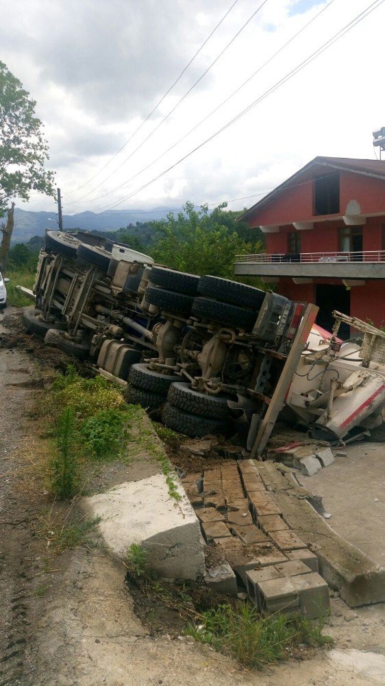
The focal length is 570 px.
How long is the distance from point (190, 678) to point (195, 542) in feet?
3.22

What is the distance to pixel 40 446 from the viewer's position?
17.5 ft

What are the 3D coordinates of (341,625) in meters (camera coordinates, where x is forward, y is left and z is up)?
(3.64, -0.94, -1.79)

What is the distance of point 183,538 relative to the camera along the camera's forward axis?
352cm

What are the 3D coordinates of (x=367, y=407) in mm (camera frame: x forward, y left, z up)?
(7051, -2149, -795)

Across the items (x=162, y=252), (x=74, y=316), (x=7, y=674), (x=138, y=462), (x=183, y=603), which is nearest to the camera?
(x=7, y=674)

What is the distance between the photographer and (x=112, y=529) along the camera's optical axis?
12.0 ft

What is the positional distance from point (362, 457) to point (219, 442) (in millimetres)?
1683

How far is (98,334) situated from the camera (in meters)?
10.6

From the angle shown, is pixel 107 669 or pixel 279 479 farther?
pixel 279 479

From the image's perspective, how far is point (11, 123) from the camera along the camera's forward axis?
33.1m

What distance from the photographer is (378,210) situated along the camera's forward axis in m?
20.8

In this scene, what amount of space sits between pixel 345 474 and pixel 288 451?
774mm

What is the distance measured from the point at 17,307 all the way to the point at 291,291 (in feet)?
40.6

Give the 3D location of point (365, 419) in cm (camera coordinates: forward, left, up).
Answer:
(736, -222, -98)

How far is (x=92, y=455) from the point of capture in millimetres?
4996

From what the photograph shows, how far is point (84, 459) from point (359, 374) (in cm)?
403

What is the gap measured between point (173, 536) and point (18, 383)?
5508 mm

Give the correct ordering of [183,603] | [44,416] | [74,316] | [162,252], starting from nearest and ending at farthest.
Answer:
1. [183,603]
2. [44,416]
3. [74,316]
4. [162,252]

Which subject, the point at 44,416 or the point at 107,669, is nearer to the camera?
the point at 107,669

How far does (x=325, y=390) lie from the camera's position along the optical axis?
759 centimetres

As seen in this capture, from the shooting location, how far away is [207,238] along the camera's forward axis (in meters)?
28.2
